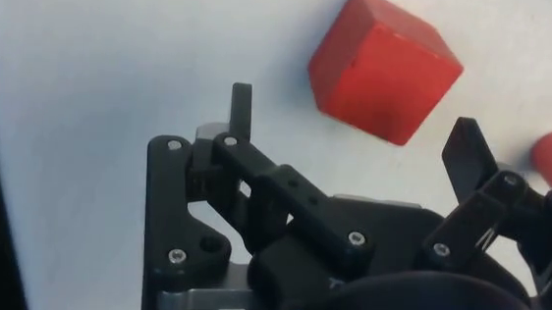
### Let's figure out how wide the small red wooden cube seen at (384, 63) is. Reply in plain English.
I'd estimate 6.7 centimetres.

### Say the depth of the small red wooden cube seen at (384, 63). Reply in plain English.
26.5 centimetres or so.

